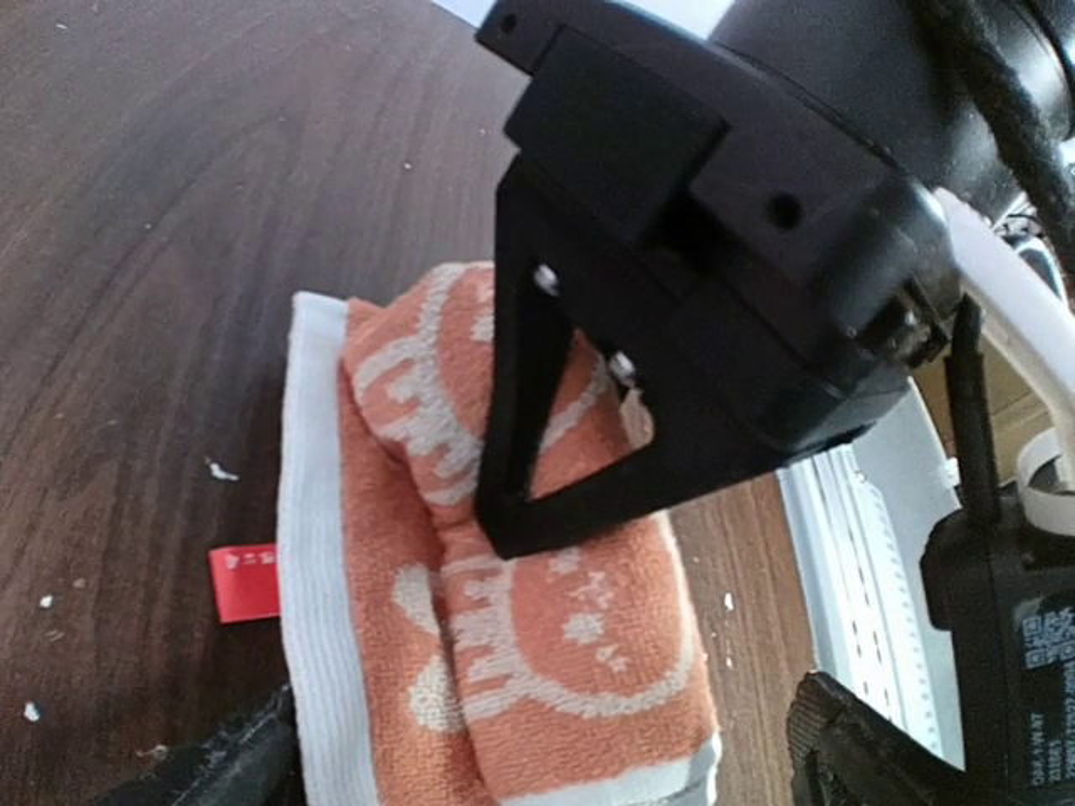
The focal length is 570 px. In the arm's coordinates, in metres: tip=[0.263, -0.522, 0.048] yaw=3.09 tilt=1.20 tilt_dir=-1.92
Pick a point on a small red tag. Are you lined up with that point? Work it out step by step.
Small red tag: at (244, 570)
Going straight down, the gripper lands at: (558, 712)
Gap right in the image ≈ -0.056 m
Gap up in the image ≈ 0.023 m
Image right, in the arm's axes = (cos(yaw), sin(yaw)) = (cos(3.09), sin(3.09)) = (-0.999, 0.052)
Image up, in the arm's axes = (-sin(yaw), cos(yaw)) = (-0.052, -0.999)
Move = gap right · image right + gap up · image up = -0.056 · (-0.999, 0.052) + 0.023 · (-0.052, -0.999) = (0.055, -0.026) m
New position = tip + move = (0.263, -0.522) + (0.055, -0.026) = (0.318, -0.548) m
Distance to move = √(0.055² + (-0.026)²) = 0.061 m
Lined up (within 0.02 m)? 0.061 ≥ 0.02, so no
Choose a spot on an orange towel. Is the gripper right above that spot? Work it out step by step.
Orange towel: at (543, 679)
Going straight down, the gripper lands at: (558, 712)
Gap right in the image ≈ -0.003 m
Gap up in the image ≈ 0.007 m
Image right, in the arm's axes = (cos(yaw), sin(yaw)) = (cos(3.09), sin(3.09)) = (-0.999, 0.052)
Image up, in the arm's axes = (-sin(yaw), cos(yaw)) = (-0.052, -0.999)
Move = gap right · image right + gap up · image up = -0.003 · (-0.999, 0.052) + 0.007 · (-0.052, -0.999) = (0.003, -0.007) m
New position = tip + move = (0.263, -0.522) + (0.003, -0.007) = (0.266, -0.529) m
Distance to move = √(0.003² + (-0.007)²) = 0.008 m
Lined up (within 0.02 m)? 0.008 < 0.02, so yes
